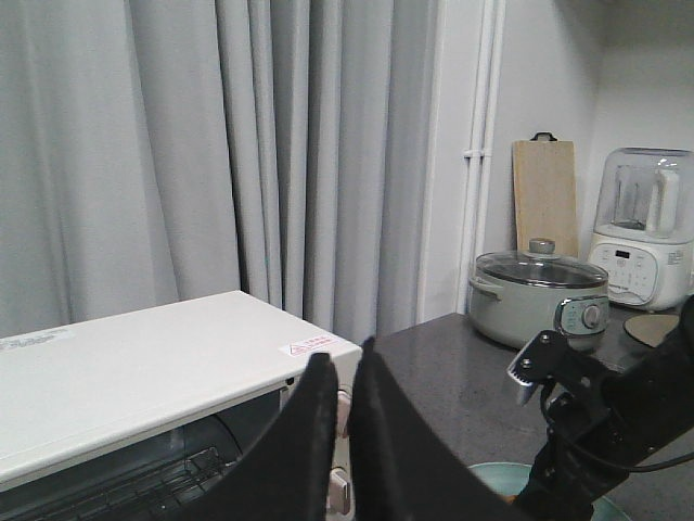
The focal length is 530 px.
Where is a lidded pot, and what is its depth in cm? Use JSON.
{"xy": [537, 294], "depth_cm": 90.6}
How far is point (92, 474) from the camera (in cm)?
46.2
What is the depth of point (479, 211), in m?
1.142
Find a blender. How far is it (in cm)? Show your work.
Location: (642, 229)
Endpoints: (640, 148), (640, 308)
Apparent span = 308 - 148 = 160 px
True span ~ 36.8 cm
Depth = focal length * true span / apparent span = 530 * 36.8 / 160 = 121.9 cm
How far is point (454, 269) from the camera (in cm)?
115.2
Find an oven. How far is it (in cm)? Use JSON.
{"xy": [141, 370], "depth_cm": 40.8}
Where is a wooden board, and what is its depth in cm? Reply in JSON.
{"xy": [545, 194], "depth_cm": 128.8}
